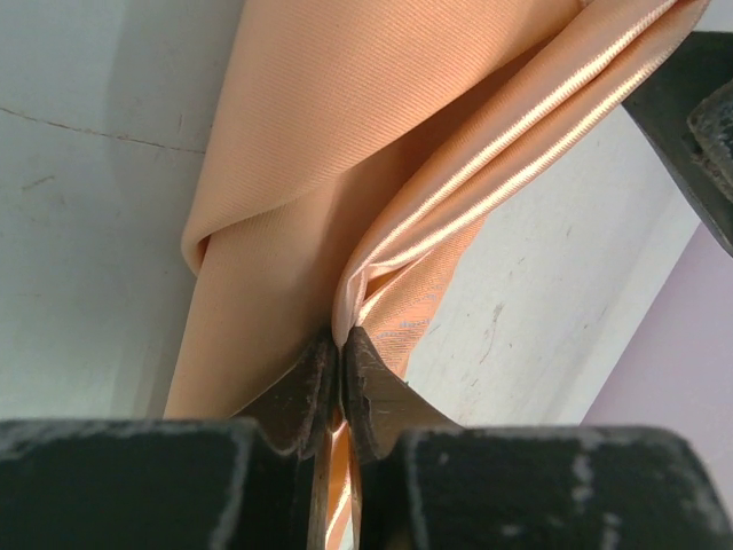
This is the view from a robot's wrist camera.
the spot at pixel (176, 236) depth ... 10.0 cm.
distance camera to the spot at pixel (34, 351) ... 8.8 cm.
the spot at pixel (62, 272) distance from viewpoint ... 8.6 cm.
